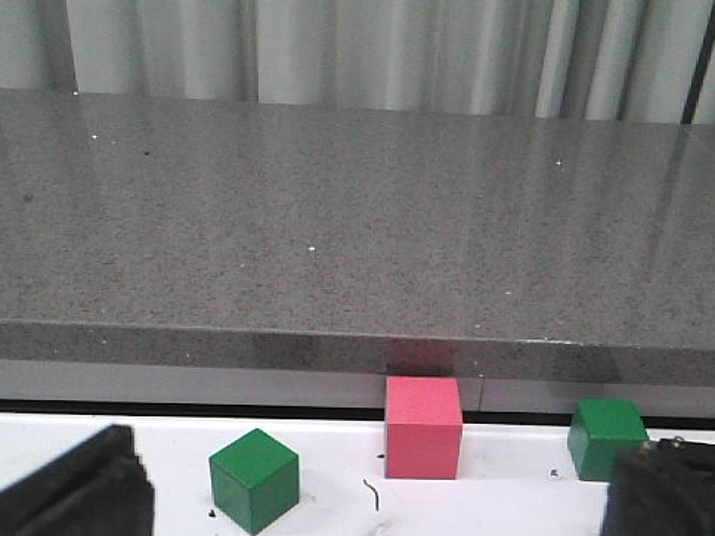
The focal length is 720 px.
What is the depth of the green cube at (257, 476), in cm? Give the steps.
Physical span ≈ 7.2 cm
Edges: (217, 507), (292, 451)
Span in pixels = sqrt((292 - 217)^2 + (507 - 451)^2) = 94 px
Depth = focal length * physical span / span in pixels = 720 * 7.2 / 94 = 55.1 cm
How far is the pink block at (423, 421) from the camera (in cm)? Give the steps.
Physical span ≈ 8.1 cm
Edges: (423, 378), (423, 477)
Span in pixels = 477 - 378 = 99 px
Depth = focal length * physical span / span in pixels = 720 * 8.1 / 99 = 58.9 cm
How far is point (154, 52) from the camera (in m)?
1.103
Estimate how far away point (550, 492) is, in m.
0.591
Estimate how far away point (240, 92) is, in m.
1.158
